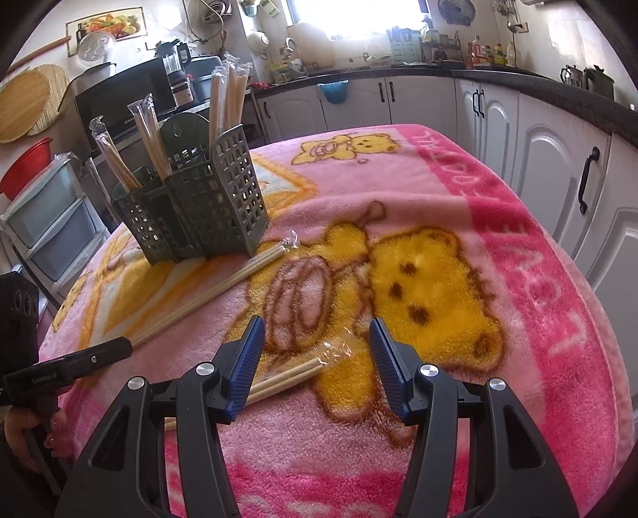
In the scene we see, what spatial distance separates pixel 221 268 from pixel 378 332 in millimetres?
185

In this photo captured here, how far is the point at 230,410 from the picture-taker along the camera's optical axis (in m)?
0.062

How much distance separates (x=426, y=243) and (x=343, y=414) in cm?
15.8

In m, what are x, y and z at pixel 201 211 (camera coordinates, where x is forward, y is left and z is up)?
(0.217, 0.113, 0.049)

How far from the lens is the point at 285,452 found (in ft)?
0.347

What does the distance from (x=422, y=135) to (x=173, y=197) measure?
0.482 m

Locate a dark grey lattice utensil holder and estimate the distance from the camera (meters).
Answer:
(199, 215), 0.221 meters

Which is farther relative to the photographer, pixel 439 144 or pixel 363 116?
pixel 363 116

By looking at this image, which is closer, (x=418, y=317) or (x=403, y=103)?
(x=418, y=317)

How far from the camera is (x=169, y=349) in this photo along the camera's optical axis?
0.175 m

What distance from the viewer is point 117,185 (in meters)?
0.222

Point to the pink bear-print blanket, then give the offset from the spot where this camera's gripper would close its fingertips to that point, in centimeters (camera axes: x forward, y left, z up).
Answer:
(439, 223), offset (8.6, -11.8, 7.4)

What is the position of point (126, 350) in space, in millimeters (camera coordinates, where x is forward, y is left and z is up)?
(151, 161, -75)

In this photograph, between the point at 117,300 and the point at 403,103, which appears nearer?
the point at 117,300

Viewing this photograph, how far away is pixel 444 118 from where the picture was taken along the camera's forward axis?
1.105 metres

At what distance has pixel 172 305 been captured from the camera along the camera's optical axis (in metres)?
0.215

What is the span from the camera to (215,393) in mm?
66

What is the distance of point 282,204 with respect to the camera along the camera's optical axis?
31.1 cm

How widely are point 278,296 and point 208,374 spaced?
0.413ft
